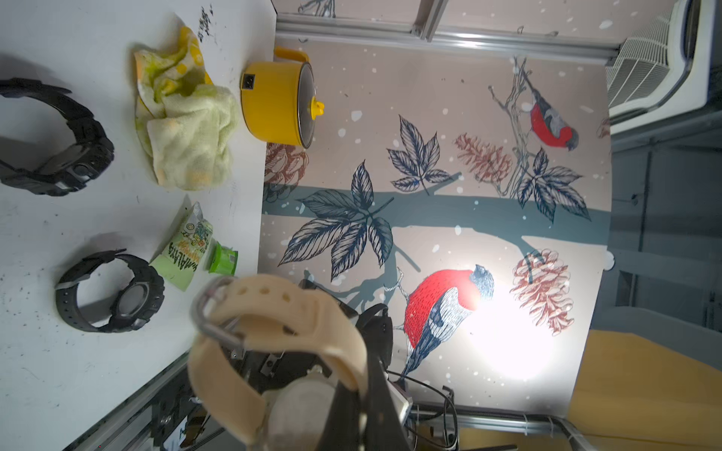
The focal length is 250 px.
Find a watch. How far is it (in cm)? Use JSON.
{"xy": [139, 299], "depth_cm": 27.1}
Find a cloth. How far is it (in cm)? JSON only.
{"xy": [186, 110], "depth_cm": 29.8}
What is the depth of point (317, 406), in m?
0.097
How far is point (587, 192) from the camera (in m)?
0.691
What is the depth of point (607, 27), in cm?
66.4
